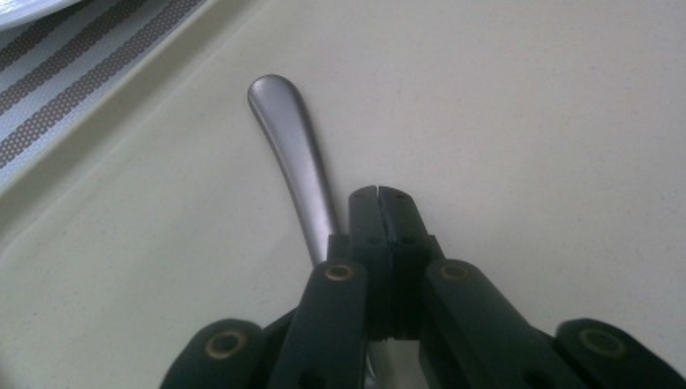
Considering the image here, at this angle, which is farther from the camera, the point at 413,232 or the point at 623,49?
the point at 623,49

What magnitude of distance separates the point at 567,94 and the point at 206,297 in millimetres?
144

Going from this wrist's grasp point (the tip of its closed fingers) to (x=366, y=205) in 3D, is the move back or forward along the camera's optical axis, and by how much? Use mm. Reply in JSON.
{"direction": "back", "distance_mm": 22}

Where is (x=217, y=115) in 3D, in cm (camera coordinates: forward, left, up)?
(13.3, 4.8, 3.0)

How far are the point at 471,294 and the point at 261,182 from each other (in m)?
0.082

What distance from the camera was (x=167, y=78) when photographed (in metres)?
0.137

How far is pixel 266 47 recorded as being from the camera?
14.1 cm

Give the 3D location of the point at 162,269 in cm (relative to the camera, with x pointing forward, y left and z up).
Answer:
(11.6, 6.0, -2.5)

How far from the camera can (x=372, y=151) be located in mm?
124

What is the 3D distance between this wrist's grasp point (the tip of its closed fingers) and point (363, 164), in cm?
2.1

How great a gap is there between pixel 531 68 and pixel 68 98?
0.186 m

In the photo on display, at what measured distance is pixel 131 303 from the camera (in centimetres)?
11.4

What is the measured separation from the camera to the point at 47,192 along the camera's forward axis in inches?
4.91

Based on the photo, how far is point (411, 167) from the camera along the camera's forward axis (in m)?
0.121

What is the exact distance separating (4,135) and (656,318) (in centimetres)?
24.1

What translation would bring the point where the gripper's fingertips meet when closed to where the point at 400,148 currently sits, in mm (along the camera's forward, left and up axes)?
(10, -11, 24)

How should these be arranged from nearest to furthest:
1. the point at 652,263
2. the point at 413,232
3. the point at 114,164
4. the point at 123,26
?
1. the point at 413,232
2. the point at 652,263
3. the point at 114,164
4. the point at 123,26

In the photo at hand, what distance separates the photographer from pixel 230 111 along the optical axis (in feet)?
0.438

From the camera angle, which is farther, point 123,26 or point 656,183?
point 123,26

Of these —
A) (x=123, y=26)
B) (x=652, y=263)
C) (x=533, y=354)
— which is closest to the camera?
(x=533, y=354)

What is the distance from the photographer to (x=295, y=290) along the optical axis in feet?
0.366

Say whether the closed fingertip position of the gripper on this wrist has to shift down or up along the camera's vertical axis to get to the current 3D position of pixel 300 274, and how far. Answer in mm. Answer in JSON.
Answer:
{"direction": "down", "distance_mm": 18}

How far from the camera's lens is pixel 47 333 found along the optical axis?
11.2cm

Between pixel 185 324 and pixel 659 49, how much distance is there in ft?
0.635

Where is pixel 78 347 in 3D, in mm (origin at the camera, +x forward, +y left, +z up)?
(110, 84, -48)

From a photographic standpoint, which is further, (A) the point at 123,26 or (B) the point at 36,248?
(A) the point at 123,26

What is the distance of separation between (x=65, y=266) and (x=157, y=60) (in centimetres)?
8.0
